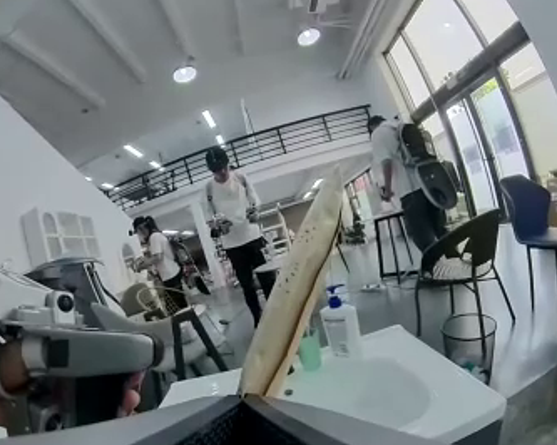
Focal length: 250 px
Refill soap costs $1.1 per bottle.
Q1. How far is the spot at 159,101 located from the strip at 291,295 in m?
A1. About 7.22 m

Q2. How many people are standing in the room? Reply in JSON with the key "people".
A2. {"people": 3}

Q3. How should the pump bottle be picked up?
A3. Grip it around the body and keep it upright, without pressing the pump.

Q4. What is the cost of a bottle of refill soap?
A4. $1.1 per bottle

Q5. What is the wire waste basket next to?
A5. The white sink

